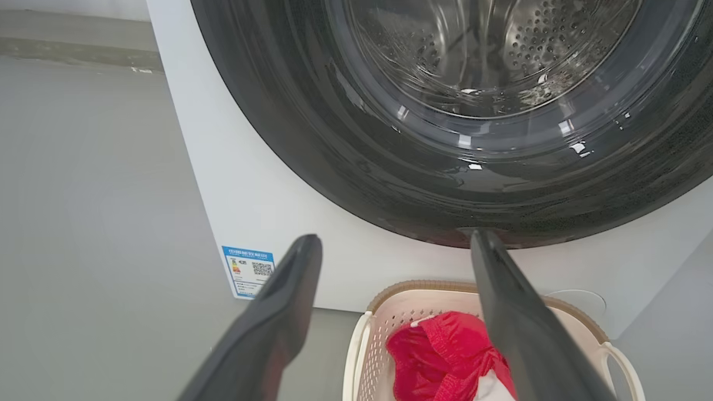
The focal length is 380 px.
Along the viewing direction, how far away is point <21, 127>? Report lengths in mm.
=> Around 944 millimeters.
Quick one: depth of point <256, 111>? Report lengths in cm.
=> Looks like 35.2 centimeters.
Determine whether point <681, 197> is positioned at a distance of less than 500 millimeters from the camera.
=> Yes
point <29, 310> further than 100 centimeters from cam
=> No
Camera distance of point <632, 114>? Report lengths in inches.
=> 12.1 inches from the camera.
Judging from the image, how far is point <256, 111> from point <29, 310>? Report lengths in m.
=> The distance is about 0.526 meters.
